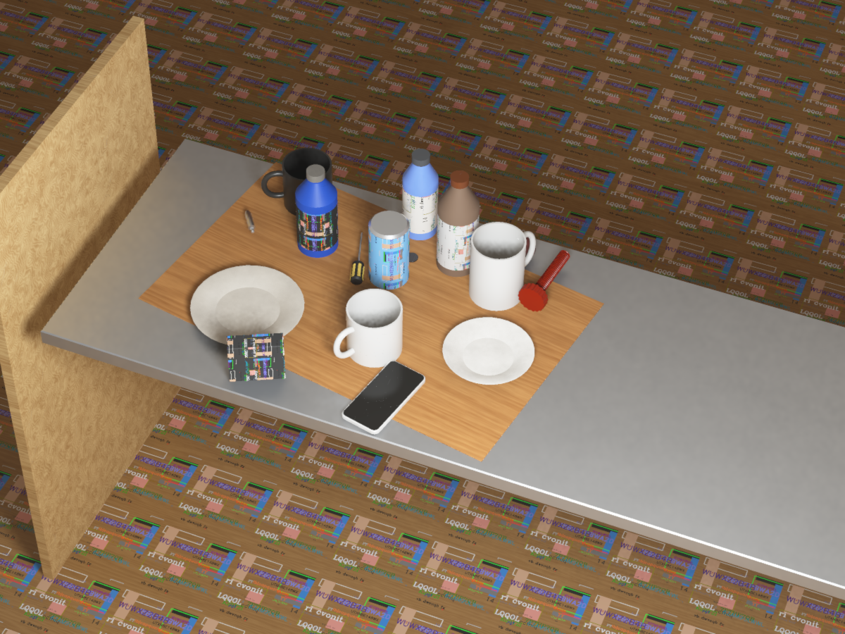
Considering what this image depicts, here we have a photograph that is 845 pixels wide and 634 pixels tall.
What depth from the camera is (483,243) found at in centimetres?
322.9

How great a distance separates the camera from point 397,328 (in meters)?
3.10

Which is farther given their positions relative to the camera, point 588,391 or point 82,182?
point 82,182

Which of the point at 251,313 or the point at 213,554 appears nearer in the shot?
the point at 251,313

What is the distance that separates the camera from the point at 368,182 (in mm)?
4455

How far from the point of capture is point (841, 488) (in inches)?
117.42

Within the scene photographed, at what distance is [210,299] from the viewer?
10.581 ft

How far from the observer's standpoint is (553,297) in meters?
3.25

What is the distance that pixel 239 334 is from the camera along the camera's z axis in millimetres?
3176

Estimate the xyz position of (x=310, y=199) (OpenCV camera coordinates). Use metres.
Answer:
(-0.180, -0.190, 3.224)

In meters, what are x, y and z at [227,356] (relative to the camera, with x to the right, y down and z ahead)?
(-0.299, 0.061, 3.071)

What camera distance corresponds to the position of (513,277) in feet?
10.45

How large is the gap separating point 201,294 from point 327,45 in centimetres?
168.7

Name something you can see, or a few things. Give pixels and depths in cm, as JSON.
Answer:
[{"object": "bottle", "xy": [456, 225], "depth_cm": 319.8}, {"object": "screwdriver", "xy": [358, 268], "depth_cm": 326.2}]

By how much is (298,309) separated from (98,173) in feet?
1.47

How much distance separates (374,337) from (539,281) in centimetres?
31.3

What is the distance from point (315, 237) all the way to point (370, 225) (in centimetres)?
12.8
